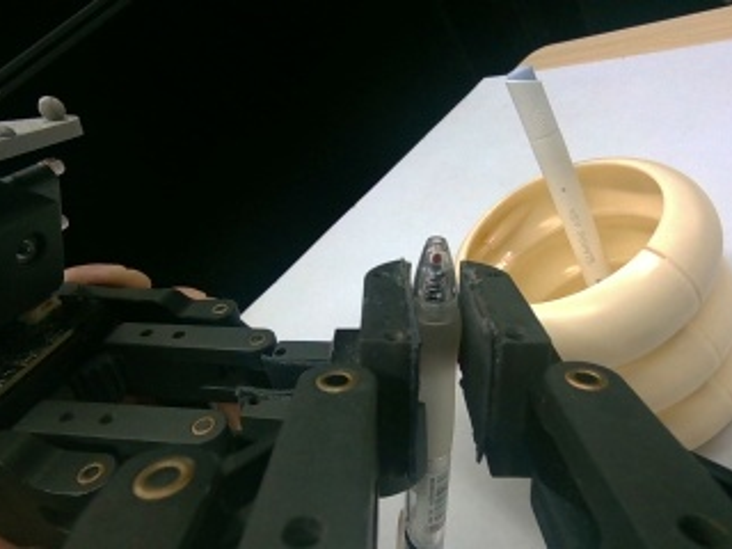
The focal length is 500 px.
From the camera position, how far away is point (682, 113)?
344mm

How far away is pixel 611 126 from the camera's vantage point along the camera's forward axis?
0.384 m

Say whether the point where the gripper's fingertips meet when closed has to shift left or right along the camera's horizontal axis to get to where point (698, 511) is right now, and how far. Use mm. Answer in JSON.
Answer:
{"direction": "right", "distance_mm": 19}

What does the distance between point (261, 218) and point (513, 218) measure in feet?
3.364

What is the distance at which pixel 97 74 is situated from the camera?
96.3 centimetres

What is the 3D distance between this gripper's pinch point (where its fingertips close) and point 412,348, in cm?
3.6

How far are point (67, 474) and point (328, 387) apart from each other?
0.063 m

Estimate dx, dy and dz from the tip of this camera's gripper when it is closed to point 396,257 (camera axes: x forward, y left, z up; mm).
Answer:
(328, -14, 24)

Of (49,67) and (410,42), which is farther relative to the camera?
(410,42)

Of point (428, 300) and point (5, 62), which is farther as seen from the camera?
point (5, 62)

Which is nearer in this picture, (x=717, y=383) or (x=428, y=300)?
(x=428, y=300)

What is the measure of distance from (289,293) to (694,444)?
0.389 m

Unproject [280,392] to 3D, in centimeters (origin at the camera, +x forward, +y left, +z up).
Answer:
(12.2, 2.1, -2.9)

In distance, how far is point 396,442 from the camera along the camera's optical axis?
0.080 meters

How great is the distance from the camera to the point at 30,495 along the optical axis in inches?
3.90

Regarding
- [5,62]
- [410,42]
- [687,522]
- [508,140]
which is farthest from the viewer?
[410,42]

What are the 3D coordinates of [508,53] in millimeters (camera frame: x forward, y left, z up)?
(1514, -444, 684)

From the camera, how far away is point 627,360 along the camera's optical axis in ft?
0.516

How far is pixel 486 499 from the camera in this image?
23.2 cm

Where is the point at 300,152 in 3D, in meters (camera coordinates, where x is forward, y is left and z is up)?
(1.219, 0.157, 0.298)

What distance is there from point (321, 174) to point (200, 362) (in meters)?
1.158

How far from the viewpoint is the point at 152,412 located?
110mm

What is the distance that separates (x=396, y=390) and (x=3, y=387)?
0.308 feet

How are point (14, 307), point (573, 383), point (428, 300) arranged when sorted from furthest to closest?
point (14, 307) > point (428, 300) > point (573, 383)

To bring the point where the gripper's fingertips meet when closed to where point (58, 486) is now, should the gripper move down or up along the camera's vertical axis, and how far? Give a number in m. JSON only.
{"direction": "down", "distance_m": 0.032}

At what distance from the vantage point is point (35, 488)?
9.7 centimetres

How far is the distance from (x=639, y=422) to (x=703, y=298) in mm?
119
